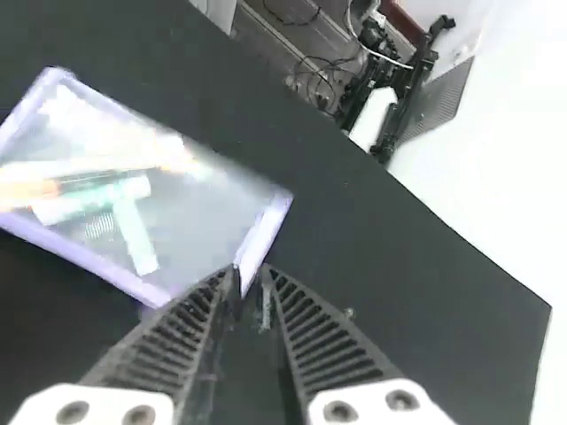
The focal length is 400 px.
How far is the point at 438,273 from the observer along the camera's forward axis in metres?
0.434

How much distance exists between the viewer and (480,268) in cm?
46.0

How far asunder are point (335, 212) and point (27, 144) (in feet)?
0.858

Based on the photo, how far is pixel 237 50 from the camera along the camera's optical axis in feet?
1.229

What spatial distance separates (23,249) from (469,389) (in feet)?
1.412

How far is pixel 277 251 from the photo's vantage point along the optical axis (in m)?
0.359

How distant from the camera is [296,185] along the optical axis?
0.379 metres

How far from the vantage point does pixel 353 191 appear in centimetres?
40.6

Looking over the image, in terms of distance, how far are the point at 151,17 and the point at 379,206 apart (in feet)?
0.911

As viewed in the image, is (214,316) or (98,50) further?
(98,50)

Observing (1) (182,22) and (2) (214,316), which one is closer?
(2) (214,316)

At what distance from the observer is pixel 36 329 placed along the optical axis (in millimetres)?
275

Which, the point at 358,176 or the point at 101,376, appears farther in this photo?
the point at 358,176

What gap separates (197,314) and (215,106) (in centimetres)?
27.8

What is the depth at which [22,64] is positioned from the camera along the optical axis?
30.0 cm

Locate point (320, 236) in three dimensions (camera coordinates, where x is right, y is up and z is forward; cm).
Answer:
(4.0, -2.8, 38.3)

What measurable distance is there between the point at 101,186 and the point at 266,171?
5.47 inches

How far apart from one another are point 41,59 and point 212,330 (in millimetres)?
295

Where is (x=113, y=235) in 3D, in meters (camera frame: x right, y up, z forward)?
(-0.121, -0.020, 0.297)

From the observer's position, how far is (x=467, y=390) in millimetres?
418

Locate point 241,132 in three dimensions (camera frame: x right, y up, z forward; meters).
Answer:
(-0.033, 0.068, 0.363)

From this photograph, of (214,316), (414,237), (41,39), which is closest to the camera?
(214,316)

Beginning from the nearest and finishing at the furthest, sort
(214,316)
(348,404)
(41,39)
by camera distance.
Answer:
(348,404) → (214,316) → (41,39)
